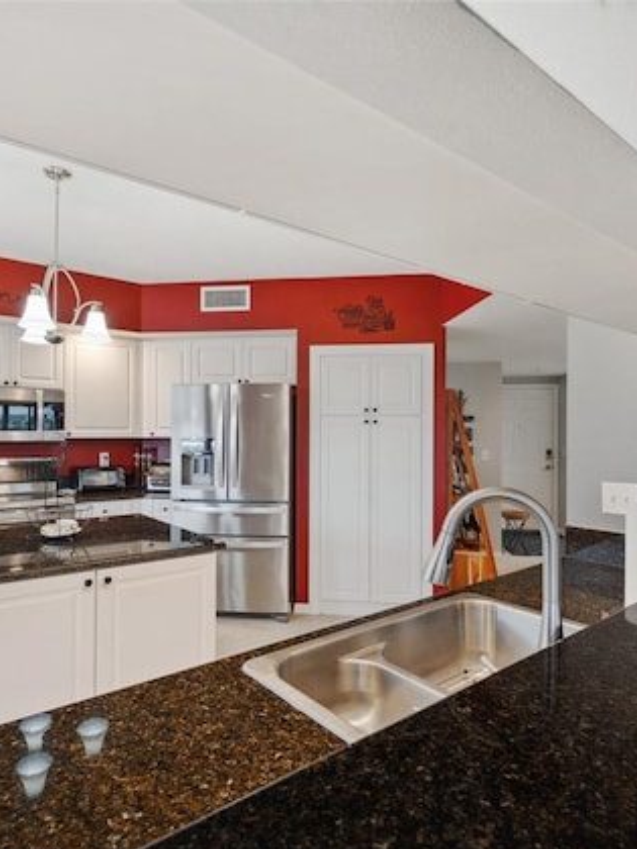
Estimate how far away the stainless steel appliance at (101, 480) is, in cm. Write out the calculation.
Opposite edges: (76, 480), (125, 478)
Real size ≈ 38.6 cm
Size in pixels = √((125 - 76)² + (480 - 478)²) = 49 px
Focal length ≈ 530 px
Depth = focal length · real size / size in pixels = 530 · 38.6 / 49 = 417.5 cm
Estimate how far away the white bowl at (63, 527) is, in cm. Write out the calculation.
Opposite edges: (39, 530), (80, 526)
Real size ≈ 18.4 cm
Size in pixels = √((80 - 39)² + (530 - 526)²) = 41 px
Depth = focal length · real size / size in pixels = 530 · 18.4 / 41 = 237.9 cm
